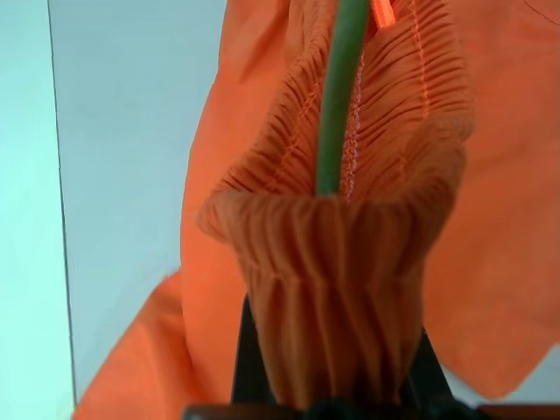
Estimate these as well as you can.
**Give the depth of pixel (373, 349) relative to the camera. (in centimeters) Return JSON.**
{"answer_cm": 6.6}

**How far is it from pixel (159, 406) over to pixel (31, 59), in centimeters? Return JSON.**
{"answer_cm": 37.4}

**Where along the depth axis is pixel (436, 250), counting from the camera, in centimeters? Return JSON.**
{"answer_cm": 15.2}

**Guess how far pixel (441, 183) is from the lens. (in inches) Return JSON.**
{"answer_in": 2.8}

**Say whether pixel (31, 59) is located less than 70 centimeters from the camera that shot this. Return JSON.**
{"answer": true}

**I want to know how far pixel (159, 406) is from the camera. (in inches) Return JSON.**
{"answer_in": 6.4}

